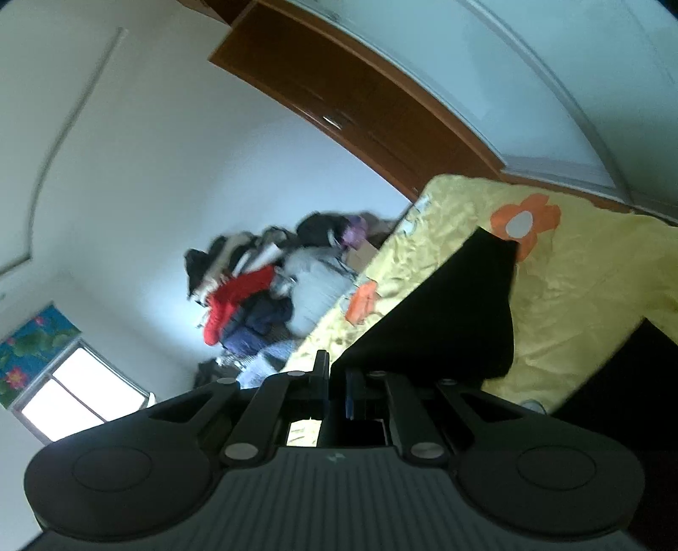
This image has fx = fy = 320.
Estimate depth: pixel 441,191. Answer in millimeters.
485 millimeters
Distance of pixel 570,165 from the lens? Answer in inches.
27 inches
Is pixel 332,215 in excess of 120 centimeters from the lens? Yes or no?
yes
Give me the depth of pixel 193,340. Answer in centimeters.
292 centimeters
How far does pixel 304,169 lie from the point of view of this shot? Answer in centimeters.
231 centimeters
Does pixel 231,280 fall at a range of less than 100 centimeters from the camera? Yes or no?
no
